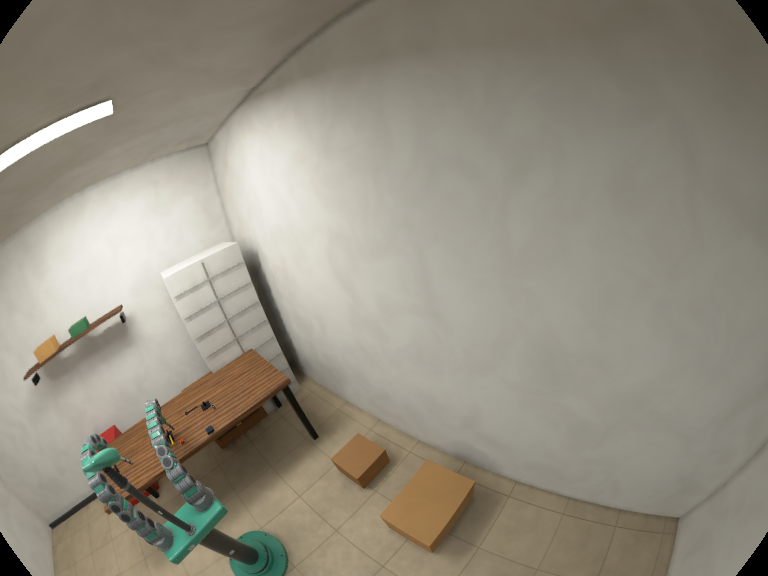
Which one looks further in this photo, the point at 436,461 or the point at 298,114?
the point at 436,461

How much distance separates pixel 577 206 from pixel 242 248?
3.14m

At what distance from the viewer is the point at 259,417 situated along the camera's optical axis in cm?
268.9

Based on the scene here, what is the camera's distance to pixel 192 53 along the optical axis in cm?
73.3

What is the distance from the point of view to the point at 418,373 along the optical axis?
69.06 inches

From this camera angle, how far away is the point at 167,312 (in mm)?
2398

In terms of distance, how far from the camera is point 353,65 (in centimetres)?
99.6

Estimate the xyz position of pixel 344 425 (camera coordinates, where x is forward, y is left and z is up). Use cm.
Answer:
(253.2, 40.2, -139.9)

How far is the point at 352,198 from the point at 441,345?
0.95 m

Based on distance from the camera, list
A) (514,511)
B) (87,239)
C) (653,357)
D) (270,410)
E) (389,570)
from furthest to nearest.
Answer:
(270,410) → (87,239) → (514,511) → (389,570) → (653,357)

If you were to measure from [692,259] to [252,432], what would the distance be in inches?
144.99

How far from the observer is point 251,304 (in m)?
2.53

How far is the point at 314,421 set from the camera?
2629 millimetres

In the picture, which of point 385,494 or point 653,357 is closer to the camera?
point 653,357

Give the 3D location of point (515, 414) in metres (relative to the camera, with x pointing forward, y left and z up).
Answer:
(1.348, -0.763, -0.734)

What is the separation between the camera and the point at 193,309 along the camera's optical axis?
6.795ft

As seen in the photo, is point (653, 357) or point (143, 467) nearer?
point (653, 357)

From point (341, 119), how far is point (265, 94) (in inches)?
32.60

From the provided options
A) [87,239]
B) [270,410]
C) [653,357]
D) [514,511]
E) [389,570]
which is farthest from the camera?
[270,410]

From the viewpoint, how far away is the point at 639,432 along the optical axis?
82.1cm

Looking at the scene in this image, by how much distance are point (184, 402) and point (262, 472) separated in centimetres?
100.1

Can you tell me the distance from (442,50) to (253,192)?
194.2 centimetres

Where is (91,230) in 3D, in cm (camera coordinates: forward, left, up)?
(158.2, 295.7, 58.1)
